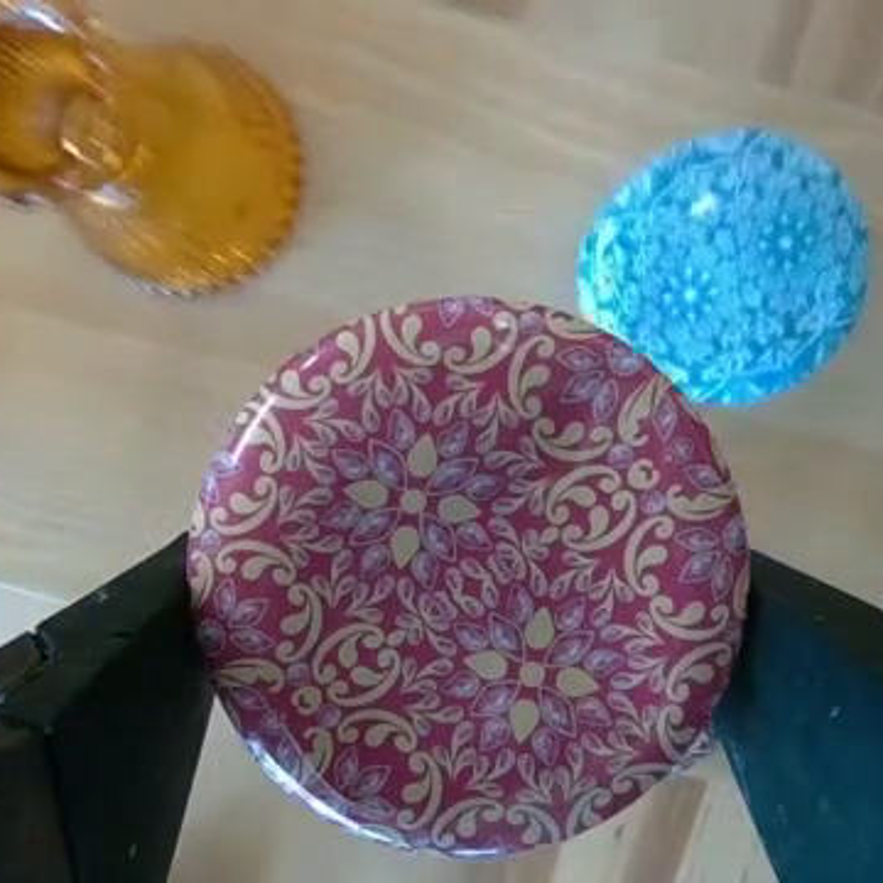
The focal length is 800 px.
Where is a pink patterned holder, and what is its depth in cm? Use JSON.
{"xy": [467, 565], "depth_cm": 8.0}
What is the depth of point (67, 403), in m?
0.230
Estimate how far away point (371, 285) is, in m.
0.217
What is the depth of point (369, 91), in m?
0.209
